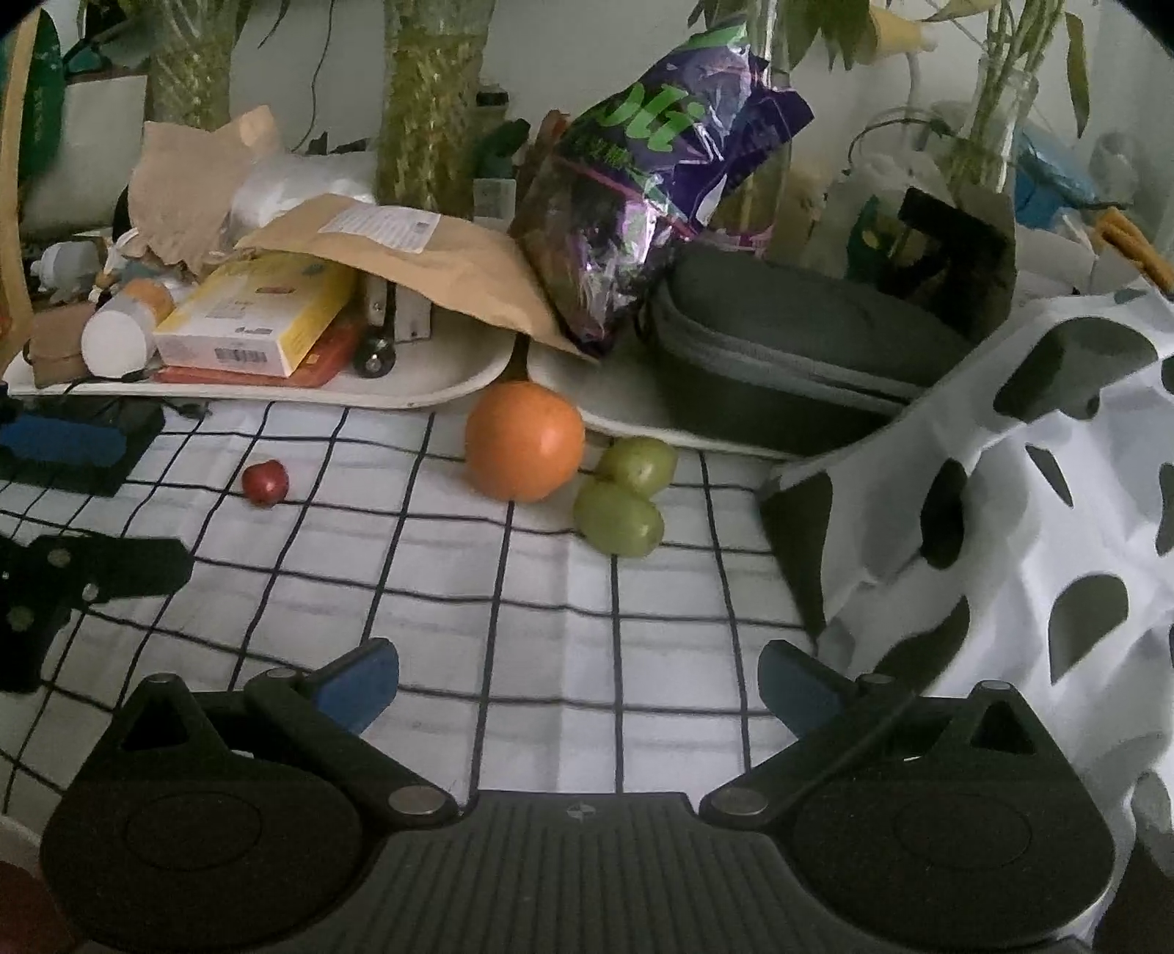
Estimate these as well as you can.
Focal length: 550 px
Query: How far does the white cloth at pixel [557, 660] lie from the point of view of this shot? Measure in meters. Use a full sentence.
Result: The z-distance from the camera to the white cloth at pixel [557, 660] is 0.192 m.
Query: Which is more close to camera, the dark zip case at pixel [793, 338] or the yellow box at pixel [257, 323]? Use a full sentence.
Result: Looking at the dark zip case at pixel [793, 338] and the yellow box at pixel [257, 323], the camera sits closer to the dark zip case.
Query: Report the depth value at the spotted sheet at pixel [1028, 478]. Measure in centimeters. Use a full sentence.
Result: The camera is separated from the spotted sheet at pixel [1028, 478] by 15.5 cm.
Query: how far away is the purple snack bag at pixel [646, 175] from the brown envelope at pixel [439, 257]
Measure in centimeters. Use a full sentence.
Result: The distance separating the brown envelope at pixel [439, 257] and the purple snack bag at pixel [646, 175] is roughly 11.8 cm.
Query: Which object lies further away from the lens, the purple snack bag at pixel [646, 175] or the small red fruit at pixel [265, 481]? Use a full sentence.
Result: Of the two, the purple snack bag at pixel [646, 175] and the small red fruit at pixel [265, 481], the farther is the purple snack bag.
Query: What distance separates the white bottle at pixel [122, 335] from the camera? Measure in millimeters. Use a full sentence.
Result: The camera is separated from the white bottle at pixel [122, 335] by 237 mm.
